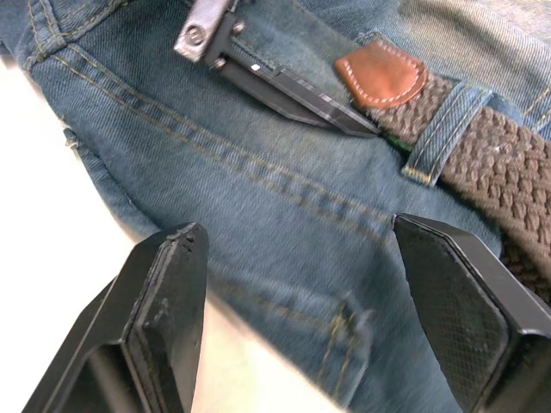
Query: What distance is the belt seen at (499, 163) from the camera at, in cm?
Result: about 11.3 cm
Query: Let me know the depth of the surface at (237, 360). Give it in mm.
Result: about 115 mm
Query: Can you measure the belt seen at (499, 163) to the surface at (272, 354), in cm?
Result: about 10.0 cm
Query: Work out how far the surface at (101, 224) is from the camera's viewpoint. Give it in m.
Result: about 0.135 m
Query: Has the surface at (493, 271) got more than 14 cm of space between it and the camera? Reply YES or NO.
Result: NO
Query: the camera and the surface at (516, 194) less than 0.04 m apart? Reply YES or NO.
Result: NO
